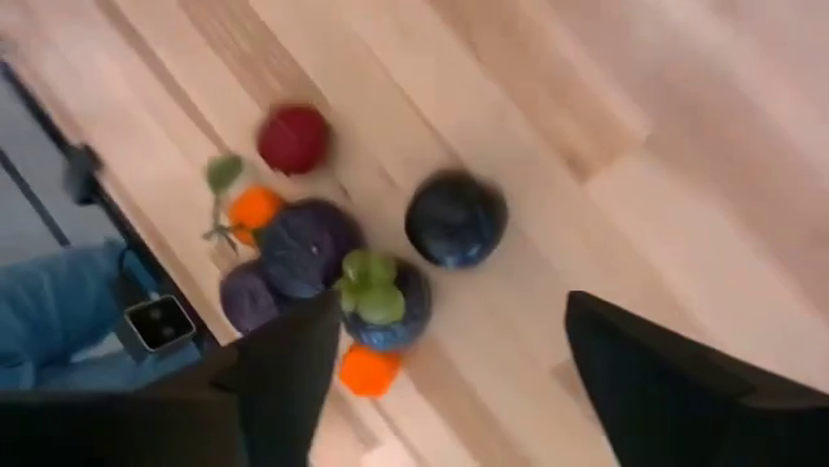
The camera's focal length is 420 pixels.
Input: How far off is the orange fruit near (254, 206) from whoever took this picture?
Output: ~30.1 cm
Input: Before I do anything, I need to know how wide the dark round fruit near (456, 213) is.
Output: ~5.2 cm
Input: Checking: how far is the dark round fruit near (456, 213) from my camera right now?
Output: ~22.4 cm
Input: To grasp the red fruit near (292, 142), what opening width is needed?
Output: ~4.3 cm
